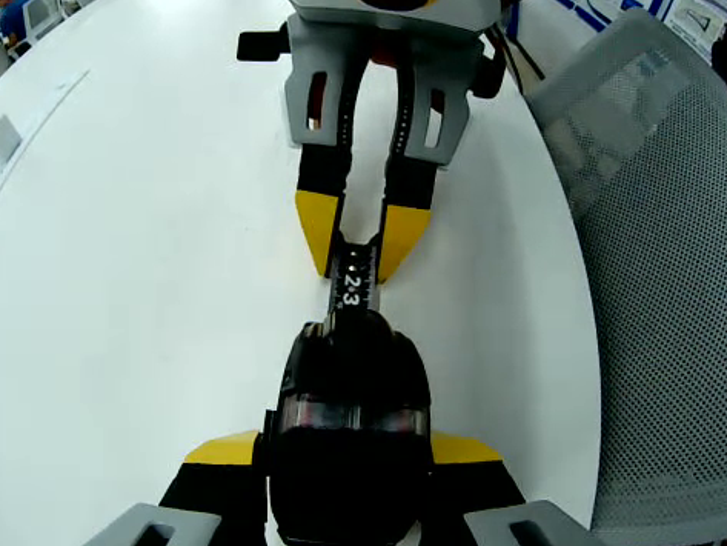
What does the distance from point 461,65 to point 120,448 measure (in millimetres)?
260

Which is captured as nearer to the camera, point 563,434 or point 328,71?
point 328,71

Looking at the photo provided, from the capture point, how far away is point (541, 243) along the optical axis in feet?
0.70

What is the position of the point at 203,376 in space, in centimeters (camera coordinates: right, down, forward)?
(-8.4, 5.4, 15.2)

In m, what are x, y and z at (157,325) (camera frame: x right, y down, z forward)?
(-0.118, 0.030, 0.159)

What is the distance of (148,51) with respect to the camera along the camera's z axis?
29.1cm

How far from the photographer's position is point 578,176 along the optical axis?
27.0 cm

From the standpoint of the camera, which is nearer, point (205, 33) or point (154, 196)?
point (154, 196)

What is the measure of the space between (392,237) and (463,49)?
0.10 metres

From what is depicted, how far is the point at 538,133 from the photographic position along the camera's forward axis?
10.84 inches

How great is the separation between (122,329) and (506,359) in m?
0.23

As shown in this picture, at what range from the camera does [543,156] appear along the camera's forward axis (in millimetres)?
260

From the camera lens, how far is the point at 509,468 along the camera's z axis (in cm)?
14.9

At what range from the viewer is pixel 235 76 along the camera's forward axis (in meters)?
0.26

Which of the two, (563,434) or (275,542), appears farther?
(563,434)

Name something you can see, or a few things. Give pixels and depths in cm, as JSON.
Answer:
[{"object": "tape measure", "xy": [345, 417], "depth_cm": 7.1}]

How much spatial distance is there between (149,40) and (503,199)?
1.664ft

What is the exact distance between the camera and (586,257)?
0.814 ft
